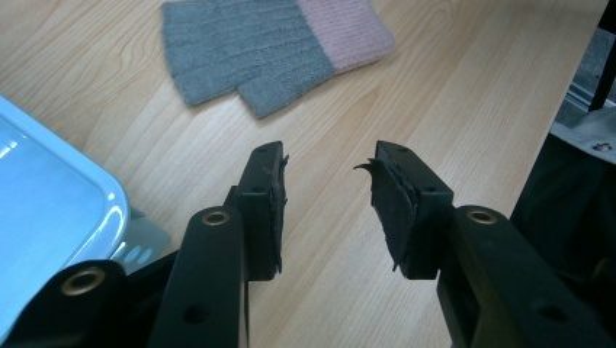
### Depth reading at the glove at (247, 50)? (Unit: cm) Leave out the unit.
22.3

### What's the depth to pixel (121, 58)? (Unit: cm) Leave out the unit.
22.2

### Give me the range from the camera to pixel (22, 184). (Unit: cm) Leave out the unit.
18.6

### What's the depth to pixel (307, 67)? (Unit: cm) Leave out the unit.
22.3

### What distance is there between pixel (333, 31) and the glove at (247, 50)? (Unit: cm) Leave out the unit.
6.4

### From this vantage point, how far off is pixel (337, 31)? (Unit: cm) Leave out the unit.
22.9

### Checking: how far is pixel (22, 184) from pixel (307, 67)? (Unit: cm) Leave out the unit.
19.2

